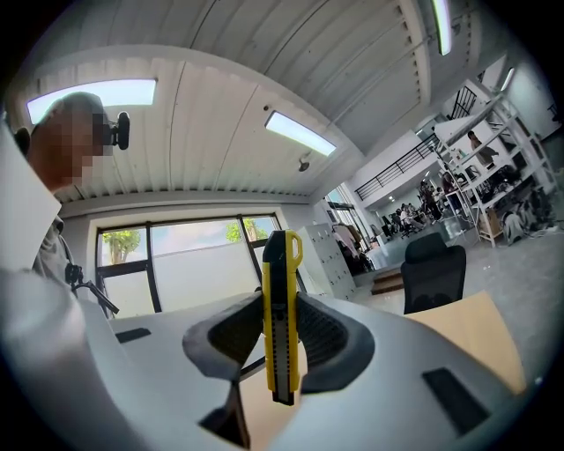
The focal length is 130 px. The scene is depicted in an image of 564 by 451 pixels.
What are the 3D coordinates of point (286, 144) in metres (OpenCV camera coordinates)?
(0.096, -1.310, 1.820)

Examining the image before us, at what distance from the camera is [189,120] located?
40.05 inches

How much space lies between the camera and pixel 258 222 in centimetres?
291.0

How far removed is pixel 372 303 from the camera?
187.5cm

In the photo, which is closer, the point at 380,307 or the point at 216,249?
the point at 380,307

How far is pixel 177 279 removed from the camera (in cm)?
177.5

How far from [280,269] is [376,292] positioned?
2.863 meters

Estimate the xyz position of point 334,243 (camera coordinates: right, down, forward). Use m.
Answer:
(1.144, 0.247, 2.742)

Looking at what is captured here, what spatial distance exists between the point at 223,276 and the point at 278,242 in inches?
94.75

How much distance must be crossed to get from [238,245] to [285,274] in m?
2.565

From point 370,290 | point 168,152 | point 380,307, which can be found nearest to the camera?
point 168,152

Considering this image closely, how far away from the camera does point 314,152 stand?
7.007ft

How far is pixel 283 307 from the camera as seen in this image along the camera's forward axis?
0.349ft

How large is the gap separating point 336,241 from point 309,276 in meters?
0.957

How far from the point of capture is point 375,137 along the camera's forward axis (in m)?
2.058

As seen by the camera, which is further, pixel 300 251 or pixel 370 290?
pixel 370 290

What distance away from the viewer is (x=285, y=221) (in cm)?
289.0

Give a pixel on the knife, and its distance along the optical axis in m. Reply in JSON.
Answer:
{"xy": [280, 316], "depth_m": 0.105}
